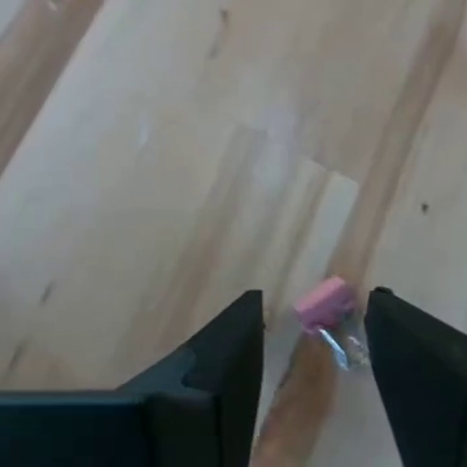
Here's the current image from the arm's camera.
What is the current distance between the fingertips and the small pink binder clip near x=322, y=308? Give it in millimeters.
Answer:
5 millimeters
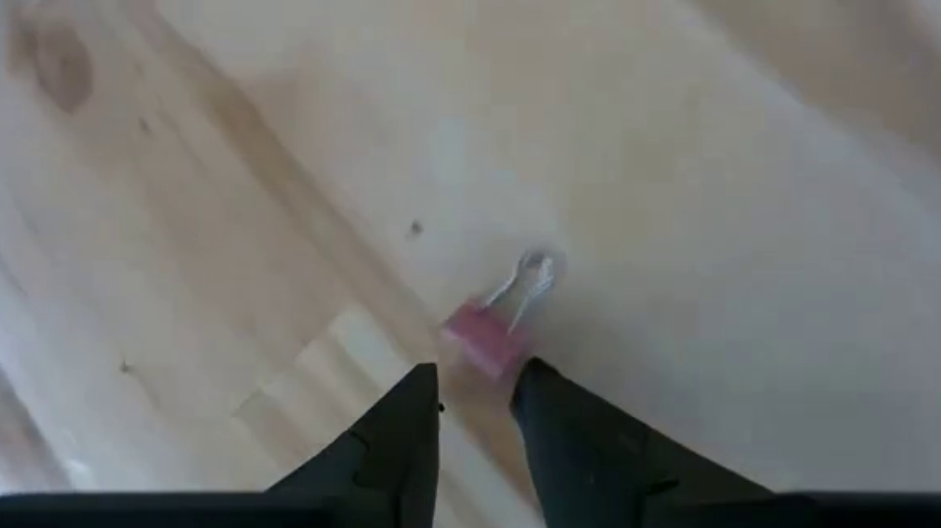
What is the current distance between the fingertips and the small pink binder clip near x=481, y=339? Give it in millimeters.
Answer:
13 millimeters
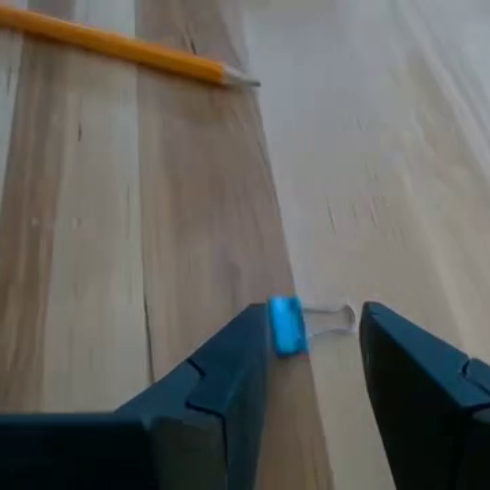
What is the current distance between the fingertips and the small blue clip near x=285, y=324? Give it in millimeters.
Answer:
17 millimeters
